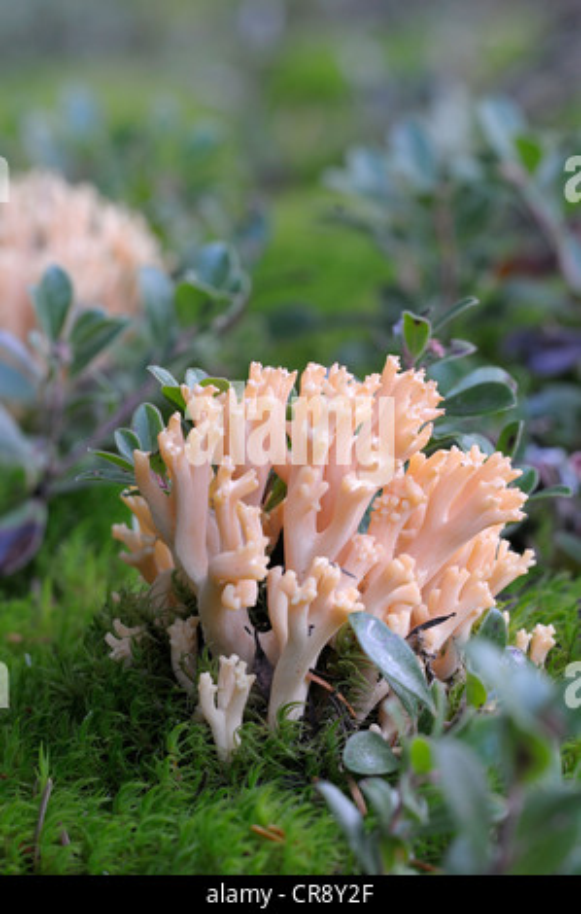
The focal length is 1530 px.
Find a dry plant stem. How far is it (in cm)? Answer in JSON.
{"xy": [41, 821], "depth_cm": 34.4}
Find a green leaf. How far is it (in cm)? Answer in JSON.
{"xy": [465, 796], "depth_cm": 28.1}
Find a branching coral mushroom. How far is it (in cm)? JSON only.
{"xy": [319, 527], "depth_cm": 37.1}
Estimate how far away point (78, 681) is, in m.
0.387
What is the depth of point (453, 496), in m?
0.362
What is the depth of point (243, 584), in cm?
35.0
